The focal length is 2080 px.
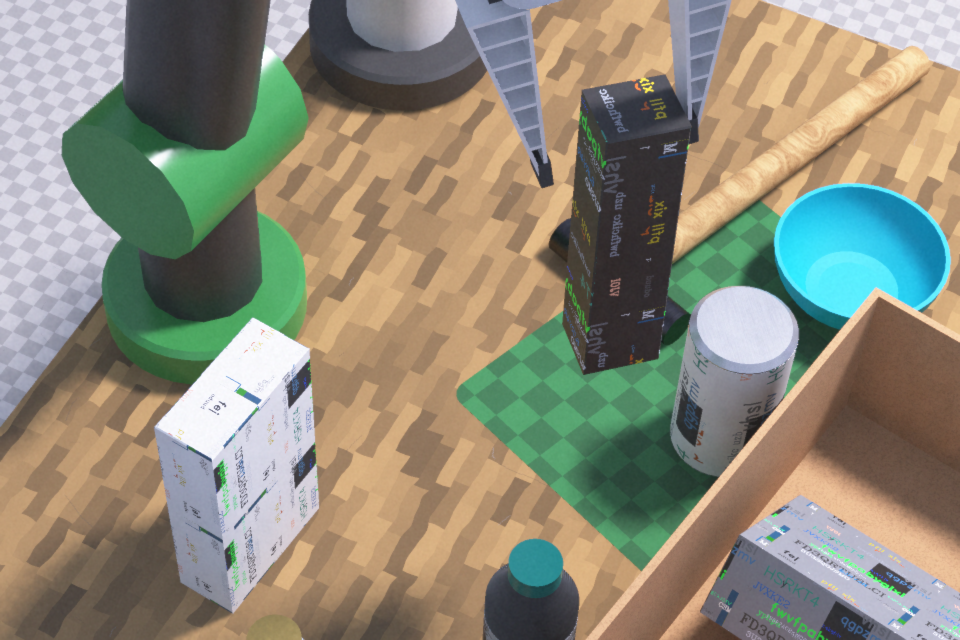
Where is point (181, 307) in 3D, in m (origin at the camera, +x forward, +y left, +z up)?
(1.336, 0.192, 0.008)

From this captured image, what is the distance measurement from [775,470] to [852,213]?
0.24 meters

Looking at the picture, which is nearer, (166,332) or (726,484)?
(726,484)

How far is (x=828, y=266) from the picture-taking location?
1428mm

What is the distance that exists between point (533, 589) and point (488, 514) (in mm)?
182

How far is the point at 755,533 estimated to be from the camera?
1.19 meters

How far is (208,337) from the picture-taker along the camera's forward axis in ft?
4.39

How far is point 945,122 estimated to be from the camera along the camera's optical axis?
1518 millimetres

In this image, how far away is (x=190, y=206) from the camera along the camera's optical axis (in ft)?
3.96

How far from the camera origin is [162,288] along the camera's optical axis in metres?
1.33

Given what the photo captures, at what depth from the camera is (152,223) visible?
1240 mm

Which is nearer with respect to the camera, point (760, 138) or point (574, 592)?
point (574, 592)

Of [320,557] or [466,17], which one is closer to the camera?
[466,17]

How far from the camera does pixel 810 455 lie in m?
1.33

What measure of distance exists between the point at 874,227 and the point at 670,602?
349 millimetres

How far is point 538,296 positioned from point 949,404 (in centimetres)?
28.7

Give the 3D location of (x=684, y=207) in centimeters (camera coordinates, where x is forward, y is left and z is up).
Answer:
(146.2, -14.4, 7.9)

